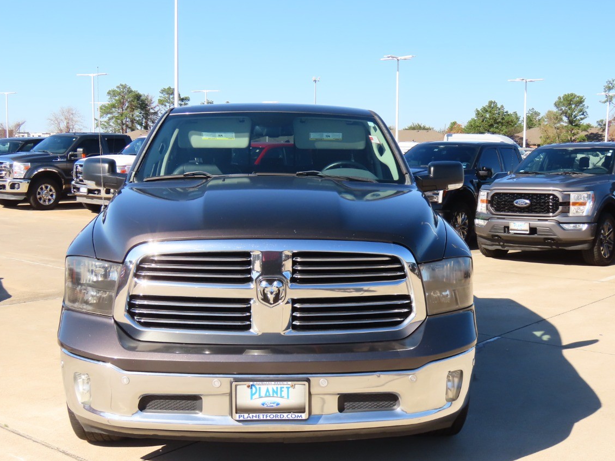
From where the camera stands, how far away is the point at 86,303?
3358mm

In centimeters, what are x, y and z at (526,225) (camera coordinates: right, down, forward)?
(323, -7, 1094)

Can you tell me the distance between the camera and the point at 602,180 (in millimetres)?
11123

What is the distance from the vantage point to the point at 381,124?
207 inches

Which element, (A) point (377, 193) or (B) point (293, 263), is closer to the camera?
(B) point (293, 263)

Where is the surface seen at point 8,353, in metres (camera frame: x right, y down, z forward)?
(-2.27, 0.93, 5.65)

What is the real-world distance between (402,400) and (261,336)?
0.67 m

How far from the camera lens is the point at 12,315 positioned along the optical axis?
6.98 m

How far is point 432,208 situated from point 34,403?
8.78 feet

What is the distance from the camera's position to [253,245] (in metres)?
3.18

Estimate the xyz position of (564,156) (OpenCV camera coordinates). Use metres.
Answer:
(4.13, -1.19, 11.95)

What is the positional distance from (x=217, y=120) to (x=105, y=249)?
5.97ft

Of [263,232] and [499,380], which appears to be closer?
[263,232]

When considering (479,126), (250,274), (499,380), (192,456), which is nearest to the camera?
(250,274)

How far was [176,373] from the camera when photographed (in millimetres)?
3075

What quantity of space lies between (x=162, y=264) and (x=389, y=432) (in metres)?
1.24

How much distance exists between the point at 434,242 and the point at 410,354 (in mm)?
597

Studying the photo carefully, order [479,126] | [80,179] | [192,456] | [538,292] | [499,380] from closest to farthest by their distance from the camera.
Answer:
[192,456]
[499,380]
[538,292]
[80,179]
[479,126]

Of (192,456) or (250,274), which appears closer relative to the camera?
(250,274)

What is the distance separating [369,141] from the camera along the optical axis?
5001mm

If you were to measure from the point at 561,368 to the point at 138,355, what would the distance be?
3.55m

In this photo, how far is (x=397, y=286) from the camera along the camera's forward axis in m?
3.27

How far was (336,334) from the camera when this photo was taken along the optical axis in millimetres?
3187
